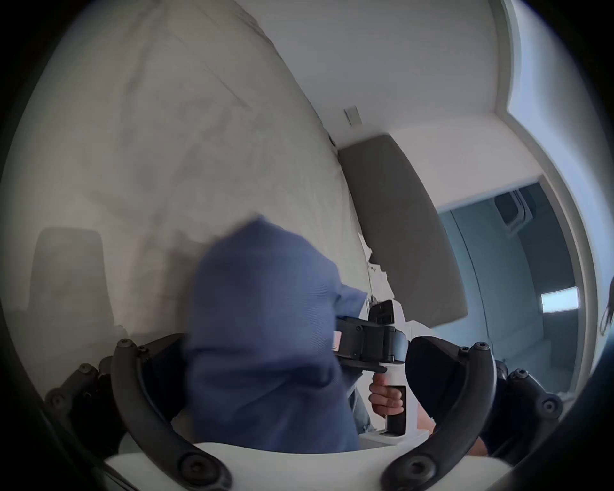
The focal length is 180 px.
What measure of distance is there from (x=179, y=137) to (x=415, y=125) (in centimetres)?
184.3

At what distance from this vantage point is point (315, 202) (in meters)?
0.359

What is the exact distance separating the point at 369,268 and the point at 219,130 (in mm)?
921

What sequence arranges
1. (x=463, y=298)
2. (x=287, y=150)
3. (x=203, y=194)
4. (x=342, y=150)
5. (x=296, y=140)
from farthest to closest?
1. (x=342, y=150)
2. (x=463, y=298)
3. (x=296, y=140)
4. (x=287, y=150)
5. (x=203, y=194)

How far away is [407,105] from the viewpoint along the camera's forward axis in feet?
3.387

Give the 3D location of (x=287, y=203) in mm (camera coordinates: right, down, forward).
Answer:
(-26, -57, 234)

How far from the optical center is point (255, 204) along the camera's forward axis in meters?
0.165

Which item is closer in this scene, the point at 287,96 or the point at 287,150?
the point at 287,150

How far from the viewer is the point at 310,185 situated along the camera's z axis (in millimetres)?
353

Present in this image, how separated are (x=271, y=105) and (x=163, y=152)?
0.295 m

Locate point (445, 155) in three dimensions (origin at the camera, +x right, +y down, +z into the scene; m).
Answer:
(1.073, -0.704, 1.026)

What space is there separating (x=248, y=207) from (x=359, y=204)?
111.4cm

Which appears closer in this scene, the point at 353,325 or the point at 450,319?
the point at 353,325

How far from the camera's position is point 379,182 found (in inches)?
45.21

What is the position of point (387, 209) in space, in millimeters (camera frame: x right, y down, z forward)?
(500, -231, 1059)

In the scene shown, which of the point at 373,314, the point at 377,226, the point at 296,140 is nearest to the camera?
the point at 373,314

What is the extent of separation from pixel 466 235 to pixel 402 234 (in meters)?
4.603

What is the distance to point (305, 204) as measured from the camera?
0.972 ft

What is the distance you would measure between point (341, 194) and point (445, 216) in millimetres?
5032

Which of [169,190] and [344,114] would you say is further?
[344,114]

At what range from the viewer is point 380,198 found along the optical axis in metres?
1.106

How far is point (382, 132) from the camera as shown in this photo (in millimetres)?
1297

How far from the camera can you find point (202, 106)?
0.377 feet
